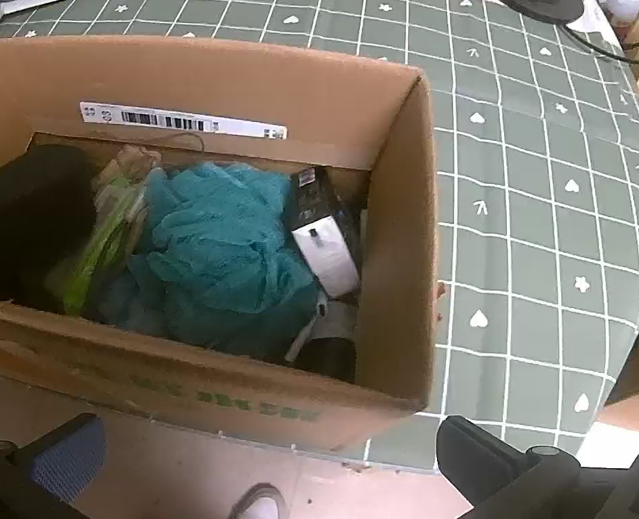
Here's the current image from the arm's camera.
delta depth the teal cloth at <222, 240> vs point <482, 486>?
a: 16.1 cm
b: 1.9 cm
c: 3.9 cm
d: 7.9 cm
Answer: a
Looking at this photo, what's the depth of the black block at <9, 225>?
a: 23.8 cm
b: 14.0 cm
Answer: a
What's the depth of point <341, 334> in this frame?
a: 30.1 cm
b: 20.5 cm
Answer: a
